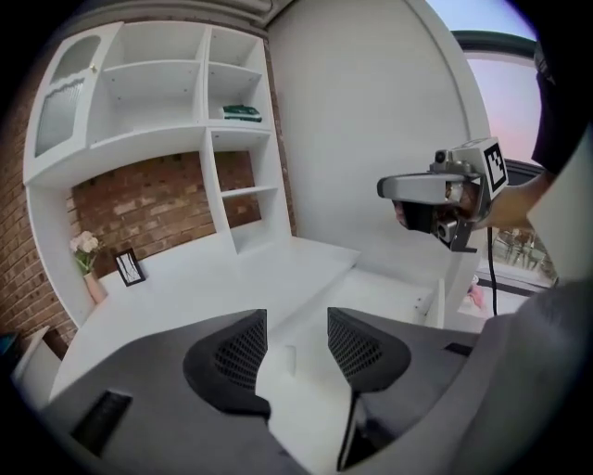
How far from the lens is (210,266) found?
515mm

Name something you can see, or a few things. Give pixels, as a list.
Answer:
- flower vase [88,264]
- brick wall [139,199]

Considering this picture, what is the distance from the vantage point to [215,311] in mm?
297

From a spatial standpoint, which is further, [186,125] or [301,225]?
[301,225]

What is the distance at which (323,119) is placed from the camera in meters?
0.672

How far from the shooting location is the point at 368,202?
687mm

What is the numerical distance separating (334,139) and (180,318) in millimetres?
1002

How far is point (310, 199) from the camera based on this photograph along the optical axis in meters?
0.955

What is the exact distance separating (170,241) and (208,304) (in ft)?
1.718

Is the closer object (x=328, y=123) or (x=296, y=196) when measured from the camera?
(x=328, y=123)

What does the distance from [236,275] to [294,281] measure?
0.203 m

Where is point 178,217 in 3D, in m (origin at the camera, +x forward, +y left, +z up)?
(0.595, 0.622, 0.104)

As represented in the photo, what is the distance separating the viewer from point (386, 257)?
712mm

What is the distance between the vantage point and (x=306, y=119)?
0.745 meters

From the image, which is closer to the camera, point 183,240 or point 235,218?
point 183,240

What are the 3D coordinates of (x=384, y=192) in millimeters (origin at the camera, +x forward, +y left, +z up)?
(144, -100, 52)

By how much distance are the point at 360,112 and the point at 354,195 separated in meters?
0.439

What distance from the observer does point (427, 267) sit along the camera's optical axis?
0.556 metres
